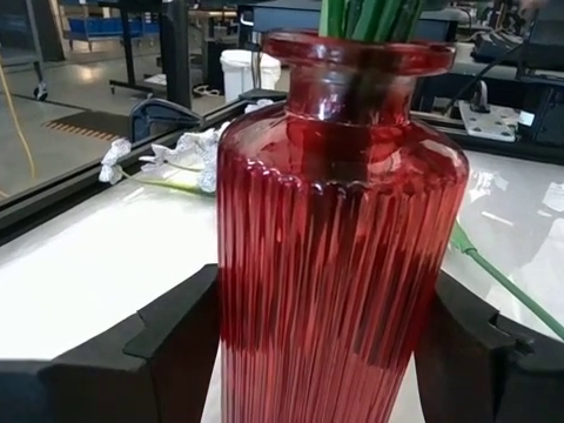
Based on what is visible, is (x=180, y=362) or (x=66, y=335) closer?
(x=180, y=362)

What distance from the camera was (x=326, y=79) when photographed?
68 millimetres

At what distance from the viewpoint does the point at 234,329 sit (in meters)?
0.09

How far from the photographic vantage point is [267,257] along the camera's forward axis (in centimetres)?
7.8

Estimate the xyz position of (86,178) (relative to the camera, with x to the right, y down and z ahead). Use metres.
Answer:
(-0.148, -0.025, 0.281)

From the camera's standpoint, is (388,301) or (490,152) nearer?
(388,301)

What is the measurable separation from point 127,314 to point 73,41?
5.89m

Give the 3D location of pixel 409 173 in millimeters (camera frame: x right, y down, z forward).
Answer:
(23, -7, 70)

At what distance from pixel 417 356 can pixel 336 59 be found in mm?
67

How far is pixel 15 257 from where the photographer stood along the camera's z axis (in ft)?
0.70

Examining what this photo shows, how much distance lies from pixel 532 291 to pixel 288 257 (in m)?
0.21

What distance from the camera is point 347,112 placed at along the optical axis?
70mm

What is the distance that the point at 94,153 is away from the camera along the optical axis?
2485mm

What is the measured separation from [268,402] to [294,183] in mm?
58

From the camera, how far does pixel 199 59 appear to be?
13.777 ft

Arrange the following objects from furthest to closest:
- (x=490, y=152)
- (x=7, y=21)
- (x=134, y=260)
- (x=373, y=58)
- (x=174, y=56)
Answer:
(x=7, y=21), (x=174, y=56), (x=490, y=152), (x=134, y=260), (x=373, y=58)

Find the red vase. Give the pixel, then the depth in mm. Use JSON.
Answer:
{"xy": [337, 236], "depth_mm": 71}

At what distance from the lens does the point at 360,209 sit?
68mm
